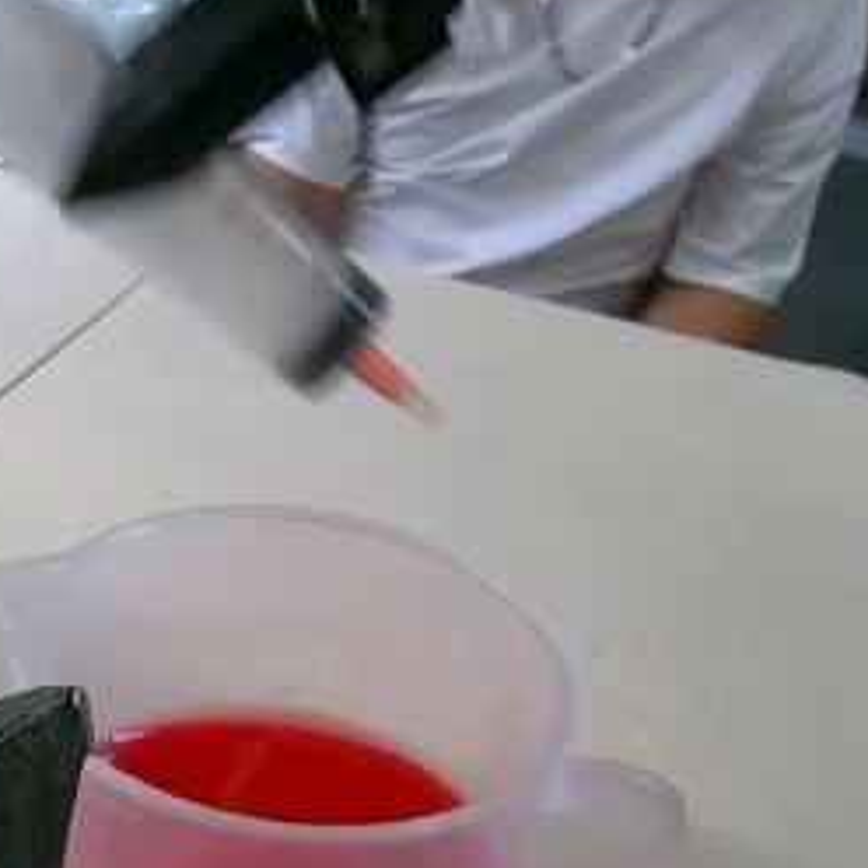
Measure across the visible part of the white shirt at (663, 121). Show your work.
True size ≈ 37.7 cm
Edges: (348, 232), (867, 51)
Apparent size = √((867 - 348)² + (232 - 51)²) = 550 px
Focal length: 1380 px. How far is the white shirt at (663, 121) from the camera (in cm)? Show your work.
Depth = focal length · true size / apparent size = 1380 · 37.7 / 550 = 94.6 cm
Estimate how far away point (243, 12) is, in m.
0.255
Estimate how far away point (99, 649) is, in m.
0.263
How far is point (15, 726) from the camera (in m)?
0.089
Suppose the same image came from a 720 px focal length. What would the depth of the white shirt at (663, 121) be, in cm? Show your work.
Depth = focal length · true size / apparent size = 720 · 37.7 / 550 = 49.4 cm
